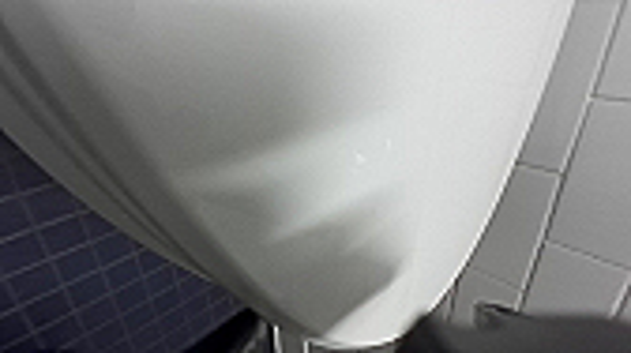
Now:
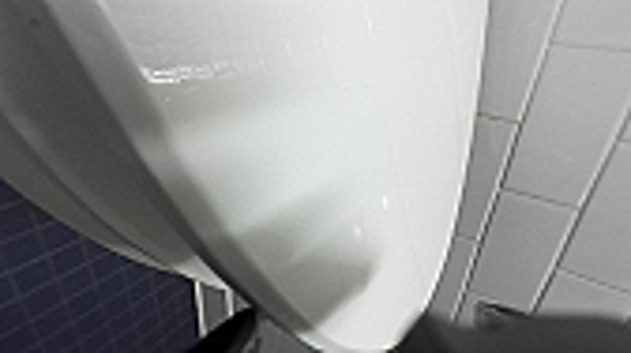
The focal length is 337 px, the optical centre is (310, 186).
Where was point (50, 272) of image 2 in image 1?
[137, 269]
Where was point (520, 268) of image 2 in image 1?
out of view
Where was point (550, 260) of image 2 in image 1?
out of view
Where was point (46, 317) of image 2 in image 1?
[134, 312]
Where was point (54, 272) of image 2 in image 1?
[140, 269]
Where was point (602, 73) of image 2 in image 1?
out of view
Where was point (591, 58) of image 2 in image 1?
out of view
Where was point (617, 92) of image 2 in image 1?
out of view
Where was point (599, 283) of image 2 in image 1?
out of view
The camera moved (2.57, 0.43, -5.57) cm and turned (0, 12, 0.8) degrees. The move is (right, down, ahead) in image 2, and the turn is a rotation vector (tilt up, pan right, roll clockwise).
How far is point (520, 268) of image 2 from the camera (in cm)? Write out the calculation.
In image 1: out of view, so can't triangulate
Depth by eye ≈ 43.4 cm
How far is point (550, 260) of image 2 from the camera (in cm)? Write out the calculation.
In image 1: out of view, so can't triangulate
Depth by eye ≈ 41.4 cm
